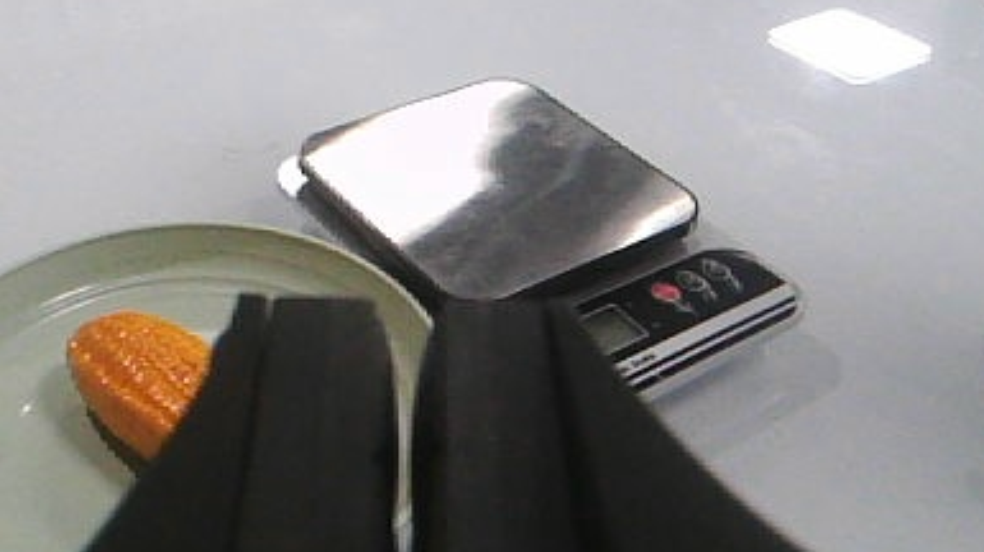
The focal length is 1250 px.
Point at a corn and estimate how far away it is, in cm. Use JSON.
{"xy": [136, 361], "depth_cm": 43.0}
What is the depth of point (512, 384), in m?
0.10
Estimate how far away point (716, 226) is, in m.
0.59
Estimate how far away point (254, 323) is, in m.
0.11
